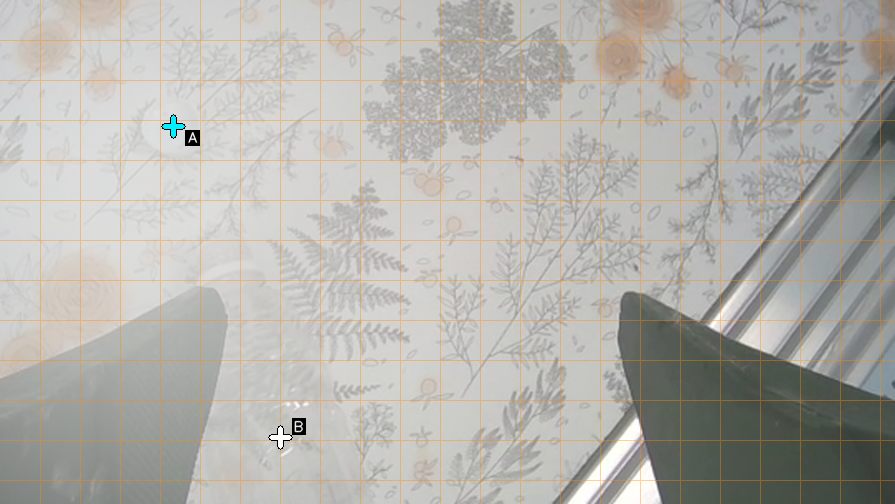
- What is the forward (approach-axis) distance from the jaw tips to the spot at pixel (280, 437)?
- 0.046 m.
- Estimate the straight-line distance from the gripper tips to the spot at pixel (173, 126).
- 0.256 m.
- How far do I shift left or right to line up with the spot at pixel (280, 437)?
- Left by 0.070 m.
